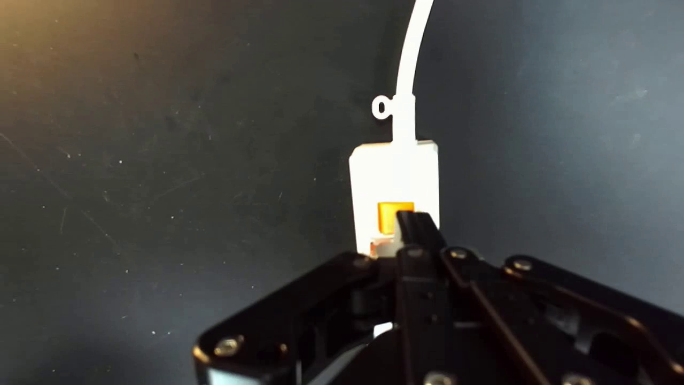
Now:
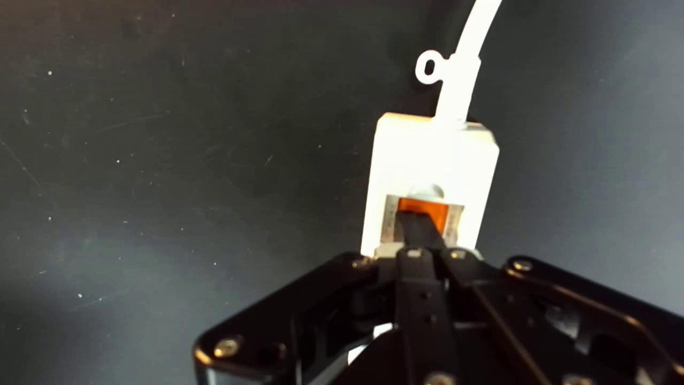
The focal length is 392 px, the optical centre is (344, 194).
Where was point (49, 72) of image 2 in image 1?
[120, 161]
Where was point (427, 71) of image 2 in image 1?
[380, 110]
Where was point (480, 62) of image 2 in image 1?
[414, 97]
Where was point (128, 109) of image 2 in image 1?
[175, 177]
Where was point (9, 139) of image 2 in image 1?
[95, 215]
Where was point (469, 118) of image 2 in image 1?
[418, 137]
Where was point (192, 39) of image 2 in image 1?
[213, 120]
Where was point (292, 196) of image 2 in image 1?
[302, 221]
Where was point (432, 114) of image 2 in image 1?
[390, 139]
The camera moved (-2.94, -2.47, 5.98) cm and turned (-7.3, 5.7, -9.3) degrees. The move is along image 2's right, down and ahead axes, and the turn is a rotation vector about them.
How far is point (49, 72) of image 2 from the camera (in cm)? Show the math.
Match in image 1: (120, 161)
Lens distortion: small
Corrected for the turn = (120, 161) rotated by (7.3, -5.7, 9.3) degrees = (72, 63)
Disparity in x = 72 − 49 = 23 px
Pixels from centre = 72 − 344 = -272 px
Depth = (focal length × move right − pixels from centre × move ahead) / disparity = (392 × (-2.94) − (-272) × 5.98) / 23 = (-1152.48 − (-1626.56)) / 23 = 474.08 / 23 = 20.6 cm
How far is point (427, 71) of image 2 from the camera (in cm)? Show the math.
Match in image 1: (380, 110)
Lens distortion: small
Corrected for the turn = (380, 110) rotated by (7.3, -5.7, 9.3) degrees = (359, 61)
Disparity in x = 359 − 427 = -68 px
Pixels from centre = 359 − 344 = 15 px
Depth = (focal length × move right − pixels from centre × move ahead) / disparity = (392 × (-2.94) − 15 × 5.98) / (-68) = (-1152.48 − 89.7) / (-68) = -1242.18 / (-68) = 18.3 cm
